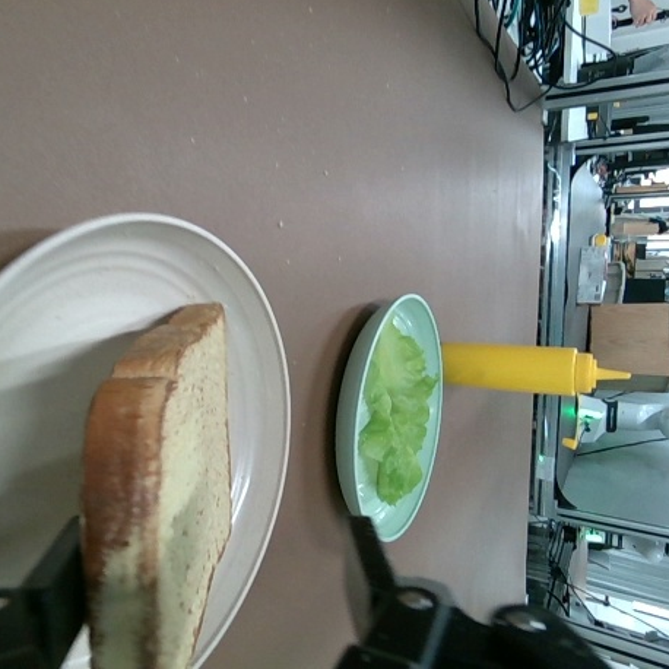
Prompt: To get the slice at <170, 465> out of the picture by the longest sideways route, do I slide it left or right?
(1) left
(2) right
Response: (2)

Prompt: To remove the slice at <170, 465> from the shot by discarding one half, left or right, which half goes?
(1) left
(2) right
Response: (1)

